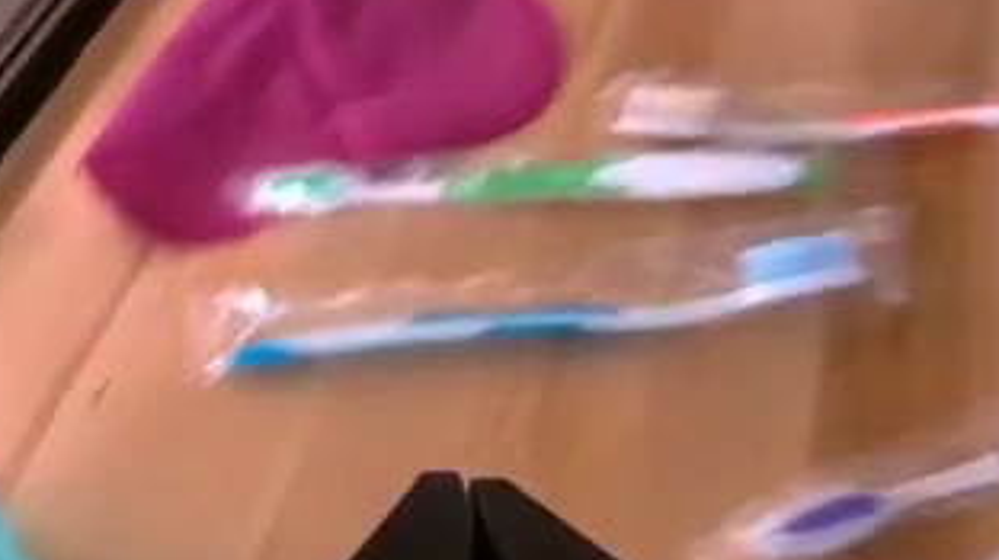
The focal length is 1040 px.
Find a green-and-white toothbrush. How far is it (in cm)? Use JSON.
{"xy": [699, 174], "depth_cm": 32.6}
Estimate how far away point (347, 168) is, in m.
0.371
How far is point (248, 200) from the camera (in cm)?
37.4
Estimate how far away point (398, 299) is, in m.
0.326
